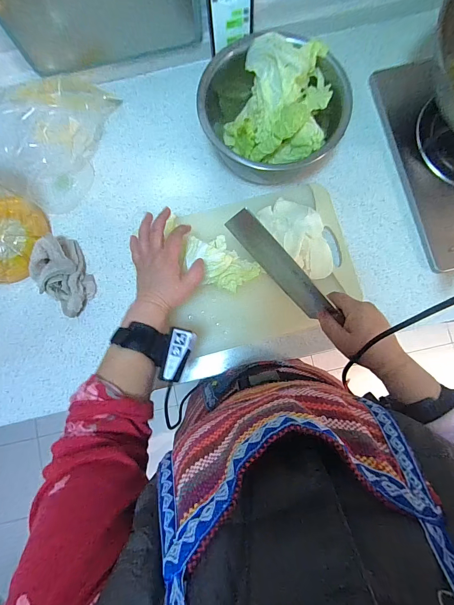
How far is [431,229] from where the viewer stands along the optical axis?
81.8cm

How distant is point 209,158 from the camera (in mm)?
565

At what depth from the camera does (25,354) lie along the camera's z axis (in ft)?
1.715

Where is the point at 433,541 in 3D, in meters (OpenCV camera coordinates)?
(0.114, 0.132, 0.169)

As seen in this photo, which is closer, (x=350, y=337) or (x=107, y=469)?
(x=107, y=469)

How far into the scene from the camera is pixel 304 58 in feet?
1.492

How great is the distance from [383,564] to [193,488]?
0.117m

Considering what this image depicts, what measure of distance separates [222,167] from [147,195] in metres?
0.146

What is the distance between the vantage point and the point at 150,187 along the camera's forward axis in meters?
0.561

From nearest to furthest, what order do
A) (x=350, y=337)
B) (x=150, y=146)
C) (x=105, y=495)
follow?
(x=105, y=495)
(x=350, y=337)
(x=150, y=146)

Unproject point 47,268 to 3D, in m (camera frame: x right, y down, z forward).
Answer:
(-0.299, -0.057, 0.512)

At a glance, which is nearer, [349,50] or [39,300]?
[39,300]

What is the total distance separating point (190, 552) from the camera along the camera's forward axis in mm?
178

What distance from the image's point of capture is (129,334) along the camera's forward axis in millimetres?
374

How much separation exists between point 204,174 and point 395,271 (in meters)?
0.380

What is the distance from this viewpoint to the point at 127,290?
533 millimetres

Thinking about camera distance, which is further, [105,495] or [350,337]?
[350,337]

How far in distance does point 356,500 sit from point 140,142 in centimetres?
62.4

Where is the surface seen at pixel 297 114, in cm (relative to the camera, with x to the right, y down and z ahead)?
(10.0, -26.6, 43.2)

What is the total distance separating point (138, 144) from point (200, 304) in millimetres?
331

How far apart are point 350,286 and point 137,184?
42.1 centimetres

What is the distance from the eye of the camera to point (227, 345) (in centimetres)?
52.0

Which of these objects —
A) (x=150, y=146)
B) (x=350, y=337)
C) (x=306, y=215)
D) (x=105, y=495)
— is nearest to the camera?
(x=105, y=495)
